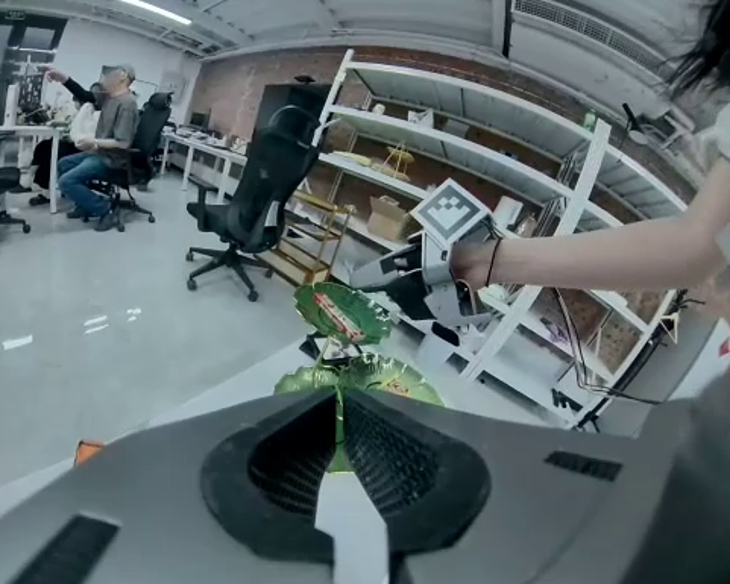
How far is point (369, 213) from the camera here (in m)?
2.283

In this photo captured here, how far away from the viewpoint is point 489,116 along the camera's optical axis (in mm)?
1437

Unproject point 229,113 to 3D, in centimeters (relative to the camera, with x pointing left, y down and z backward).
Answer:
(219.1, -298.7, -276.4)

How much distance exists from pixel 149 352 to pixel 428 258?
45.21 inches

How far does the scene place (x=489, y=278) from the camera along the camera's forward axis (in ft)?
0.843

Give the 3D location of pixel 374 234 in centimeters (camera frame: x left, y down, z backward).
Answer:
(-7.1, -42.5, -166.0)

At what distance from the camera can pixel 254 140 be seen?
0.849 meters

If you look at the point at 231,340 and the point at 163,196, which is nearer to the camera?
the point at 231,340

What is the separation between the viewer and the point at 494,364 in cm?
160.1

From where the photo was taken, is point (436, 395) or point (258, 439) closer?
point (258, 439)

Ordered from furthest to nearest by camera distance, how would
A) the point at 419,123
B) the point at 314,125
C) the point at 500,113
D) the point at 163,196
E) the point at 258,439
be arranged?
the point at 163,196 > the point at 419,123 > the point at 500,113 > the point at 314,125 > the point at 258,439

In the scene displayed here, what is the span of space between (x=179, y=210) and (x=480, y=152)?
9.524 ft

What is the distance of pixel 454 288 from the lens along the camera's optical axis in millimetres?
244

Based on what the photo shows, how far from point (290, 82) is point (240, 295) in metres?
2.999

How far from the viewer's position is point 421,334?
190.1 cm

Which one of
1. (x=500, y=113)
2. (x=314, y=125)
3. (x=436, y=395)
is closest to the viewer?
(x=436, y=395)

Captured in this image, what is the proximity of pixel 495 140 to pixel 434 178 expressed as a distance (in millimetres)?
646

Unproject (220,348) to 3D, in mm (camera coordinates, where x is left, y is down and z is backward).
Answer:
(684, 282, -964)

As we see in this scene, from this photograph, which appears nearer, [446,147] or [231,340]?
[231,340]

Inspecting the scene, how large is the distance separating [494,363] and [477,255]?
1710 millimetres

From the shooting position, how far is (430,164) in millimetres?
1941

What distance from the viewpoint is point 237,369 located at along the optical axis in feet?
3.022
